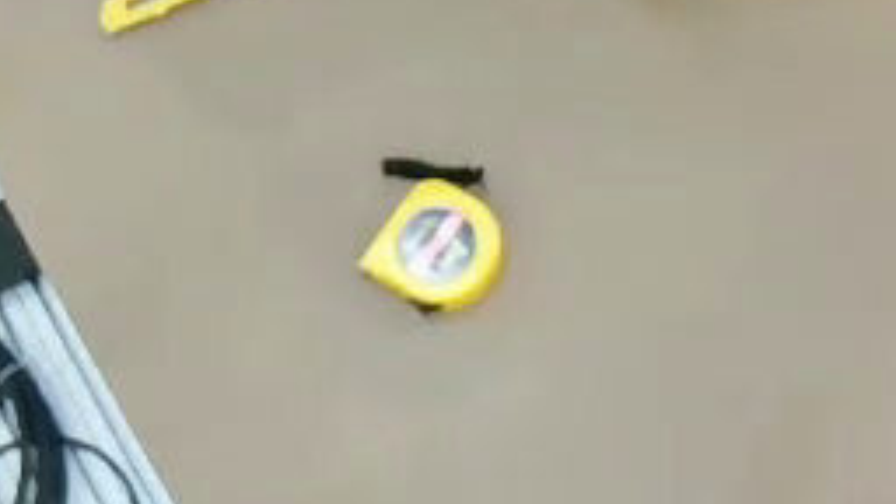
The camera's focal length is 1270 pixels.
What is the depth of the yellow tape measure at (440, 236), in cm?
63.0
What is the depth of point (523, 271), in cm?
63.0
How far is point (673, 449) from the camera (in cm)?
58.8
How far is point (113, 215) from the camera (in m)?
0.673
